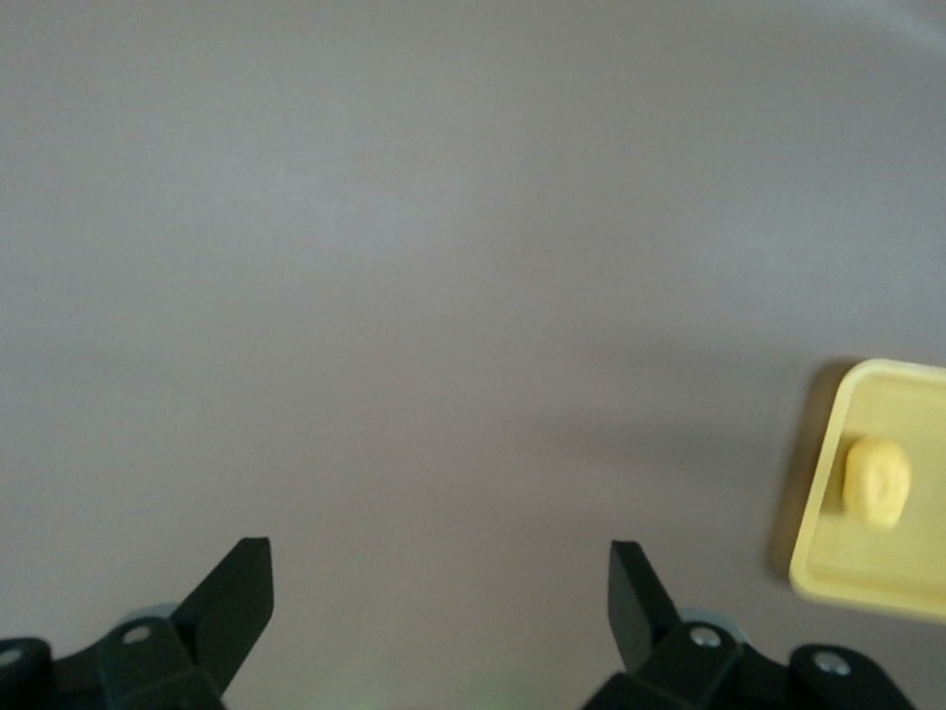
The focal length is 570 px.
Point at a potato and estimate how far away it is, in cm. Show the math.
Pixel: (875, 482)
Endpoints: (871, 527), (882, 437)
Apparent size = sqrt((882 - 871)^2 + (527 - 437)^2) = 91 px
Real size ≈ 9.3 cm
Depth = focal length * real size / apparent size = 570 * 9.3 / 91 = 58.3 cm
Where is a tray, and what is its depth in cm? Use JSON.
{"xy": [816, 511], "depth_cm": 60.4}
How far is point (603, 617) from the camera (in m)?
0.653
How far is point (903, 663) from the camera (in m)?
0.636
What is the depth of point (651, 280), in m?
0.593
